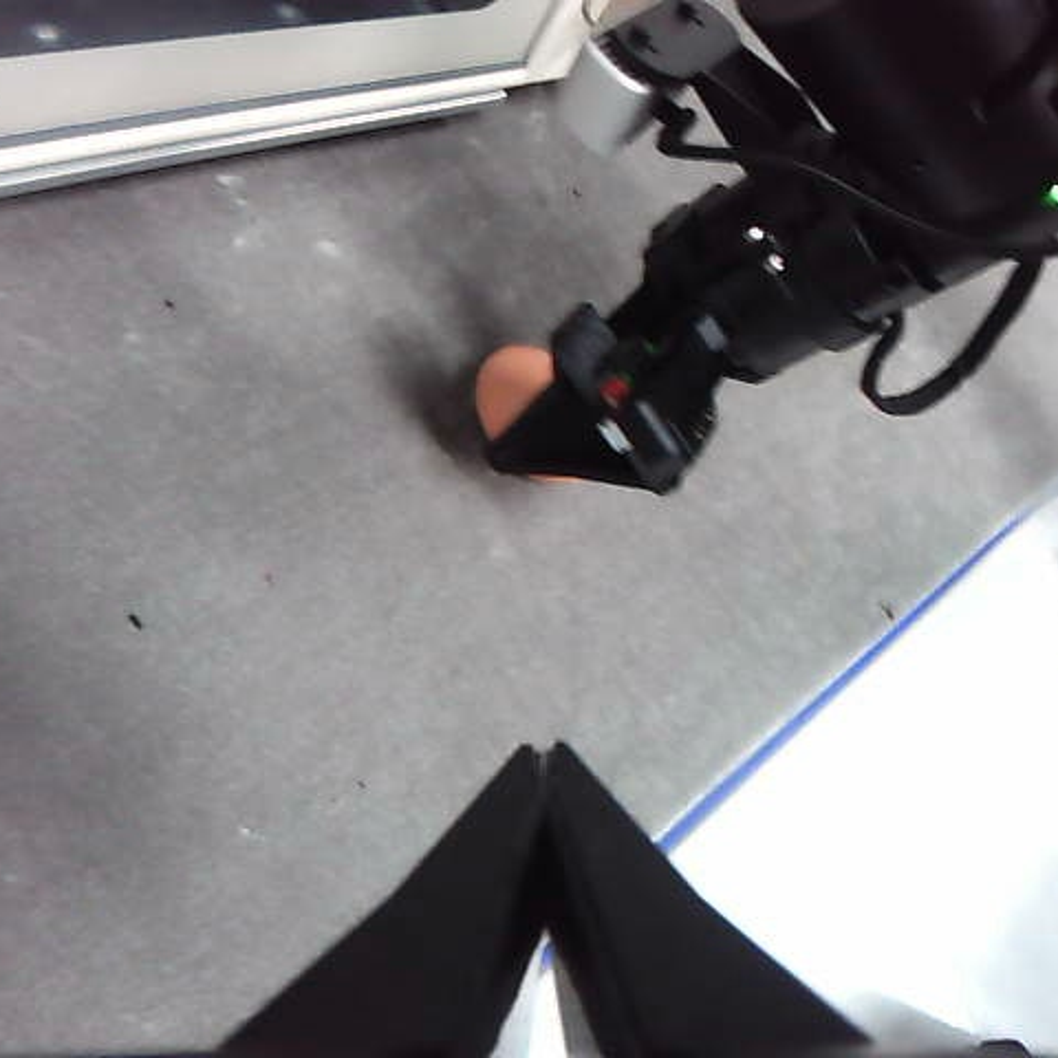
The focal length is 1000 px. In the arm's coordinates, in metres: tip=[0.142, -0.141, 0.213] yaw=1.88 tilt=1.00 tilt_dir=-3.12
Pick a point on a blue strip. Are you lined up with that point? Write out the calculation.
Blue strip: pixel (713, 799)
Spot straight below the gripper: (262, 1009)
Gap right in the image ≈ 0.153 m
Gap up in the image ≈ 0.079 m
Image right, in the arm's axes = (cos(yaw), sin(yaw)) = (cos(1.88), sin(1.88)) = (-0.304, 0.953)
Image up, in the arm's axes = (-sin(yaw), cos(yaw)) = (-0.953, -0.304)
Move = gap right × image right + gap up × image up = 0.153 × (-0.304, 0.953) + 0.079 × (-0.953, -0.304) = (-0.122, 0.122) m
Target = tip + move = (0.142, -0.141) + (-0.122, 0.122) = (0.020, -0.019) m
Distance to move = √((-0.122)² + 0.122²) = 0.173 m
Lined up (within 0.02 m)? 0.173 ≥ 0.02, so no
